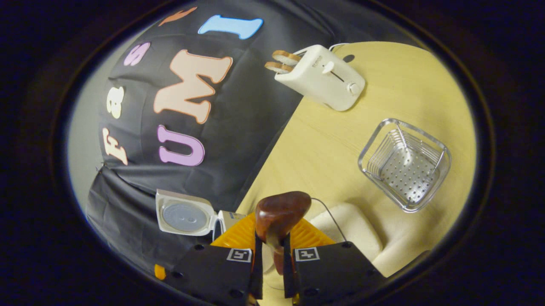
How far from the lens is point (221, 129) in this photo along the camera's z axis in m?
0.664

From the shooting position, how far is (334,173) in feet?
0.932

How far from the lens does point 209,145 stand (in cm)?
70.1

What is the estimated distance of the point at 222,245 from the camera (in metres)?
0.073

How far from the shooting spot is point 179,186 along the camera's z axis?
0.769 metres

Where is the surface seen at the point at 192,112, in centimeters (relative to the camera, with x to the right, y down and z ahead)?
(-39.7, -24.8, 56.0)

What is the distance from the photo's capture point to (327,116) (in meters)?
0.358

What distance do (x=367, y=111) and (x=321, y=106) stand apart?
179 mm

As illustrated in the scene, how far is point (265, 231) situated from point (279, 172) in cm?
41.1

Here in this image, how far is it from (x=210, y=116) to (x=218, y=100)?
9.9cm

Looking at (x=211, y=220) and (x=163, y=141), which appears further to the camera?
(x=163, y=141)

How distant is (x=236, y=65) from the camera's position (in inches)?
19.23

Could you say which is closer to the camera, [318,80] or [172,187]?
[318,80]

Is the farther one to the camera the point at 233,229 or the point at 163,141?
the point at 163,141

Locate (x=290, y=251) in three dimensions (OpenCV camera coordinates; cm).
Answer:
(1.2, 7.3, 7.0)

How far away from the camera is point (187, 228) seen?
420mm

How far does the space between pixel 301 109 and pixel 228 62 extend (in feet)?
1.428

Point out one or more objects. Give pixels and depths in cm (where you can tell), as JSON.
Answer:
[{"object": "wooden spoon", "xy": [281, 215], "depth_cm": 7.6}, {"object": "wooden table", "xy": [332, 140], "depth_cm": 31.8}, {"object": "clear square chopstick holder", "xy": [404, 165]}, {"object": "cream rounded container", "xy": [358, 238], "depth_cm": 15.2}, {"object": "white toaster", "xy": [319, 76], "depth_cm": 21.8}]
